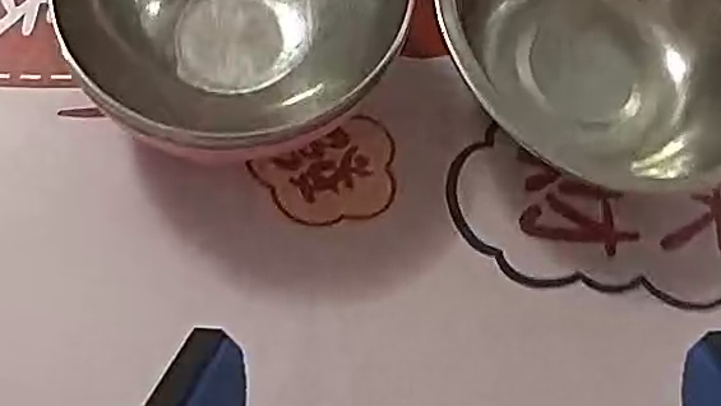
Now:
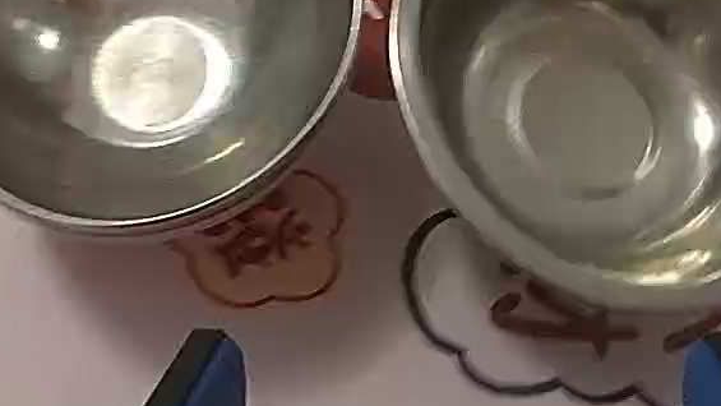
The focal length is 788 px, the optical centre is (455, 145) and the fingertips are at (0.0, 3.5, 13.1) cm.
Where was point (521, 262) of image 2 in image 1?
[551, 175]
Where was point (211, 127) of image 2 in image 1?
[290, 76]
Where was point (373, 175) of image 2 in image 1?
[415, 119]
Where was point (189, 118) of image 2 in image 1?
[271, 70]
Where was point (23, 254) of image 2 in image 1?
[123, 197]
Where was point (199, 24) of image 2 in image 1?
out of view
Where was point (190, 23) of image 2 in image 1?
out of view
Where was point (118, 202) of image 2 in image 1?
[231, 127]
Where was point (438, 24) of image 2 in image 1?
out of view
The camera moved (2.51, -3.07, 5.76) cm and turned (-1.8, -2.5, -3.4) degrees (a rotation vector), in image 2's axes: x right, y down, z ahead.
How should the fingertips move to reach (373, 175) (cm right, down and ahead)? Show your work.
Match in image 1: (415, 119)
Lens distortion: small
Corrected for the turn = (415, 119) rotated by (1.8, 2.5, 3.4) degrees = (452, 93)
Disparity in y = 93 − 175 = -82 px
Pixels from centre = 93 − 145 = -52 px
Depth = (focal length × move down − pixels from centre × move ahead) ÷ disparity = (788 × (-3.07) − (-52) × 5.76) ÷ (-82) = (-2419.16 − (-299.52)) ÷ (-82) = -2119.64 ÷ (-82) = 25.8 cm
Right of the camera = (x − centre x) × depth ÷ focal length = (373 − 455) × 25.8 ÷ 788 = -2.7 cm
Down from the camera = (y − centre y) × depth ÷ focal length = (175 − 145) × 25.8 ÷ 788 = 1.0 cm
Offset = (right, down, depth) − fingertips = (-2.7, 1.0, 25.8) − (0.0, 3.5, 13.1) = (-2.7, -2.5, 12.7) cm
Between the fingers? no
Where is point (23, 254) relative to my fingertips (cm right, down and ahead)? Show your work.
Match in image 1: (123, 197)
Lens distortion: too large to triangulate
Depth ≈ 21.6 cm
Right of the camera ≈ -13.4 cm
Down from the camera ≈ 3.4 cm
Offset = (right, down, depth) − fingertips = (-13.4, 3.4, 21.6) − (0.0, 3.5, 13.1) = (-13.4, -0.1, 8.5) cm
Between the fingers? no
